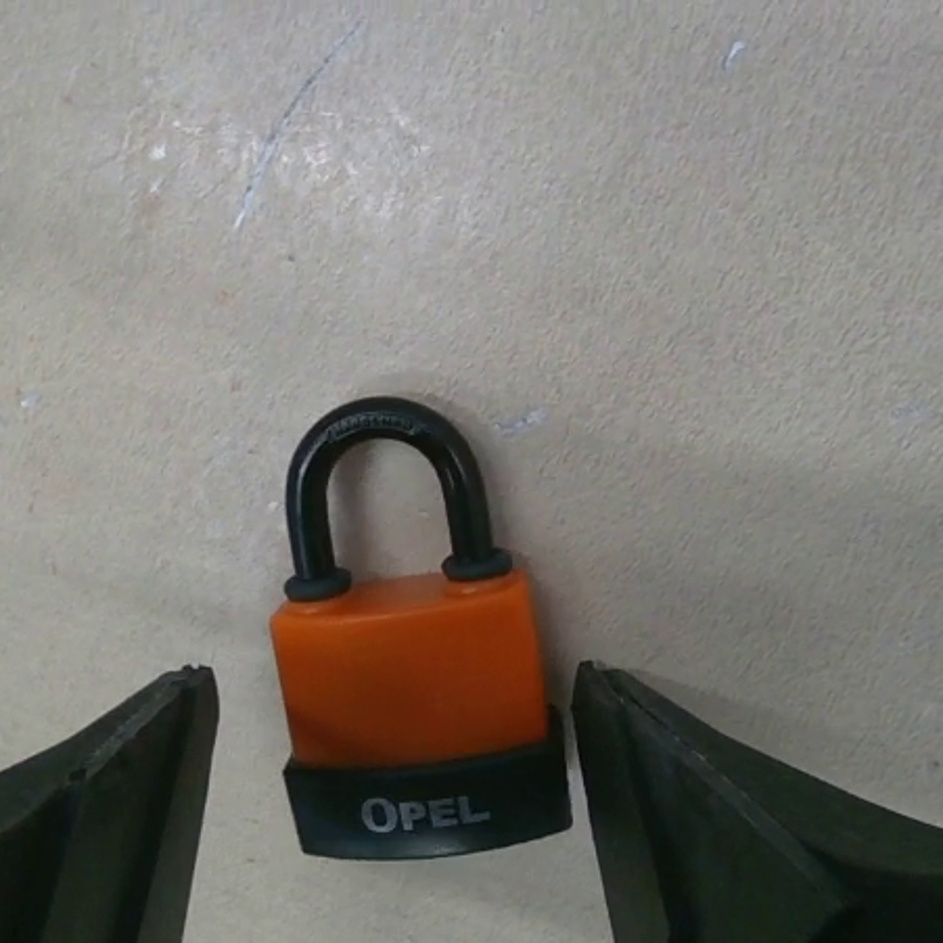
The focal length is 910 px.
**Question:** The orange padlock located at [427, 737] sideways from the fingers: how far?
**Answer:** 0.5 centimetres right

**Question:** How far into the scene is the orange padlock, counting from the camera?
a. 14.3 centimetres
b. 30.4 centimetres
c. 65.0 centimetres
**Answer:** a.

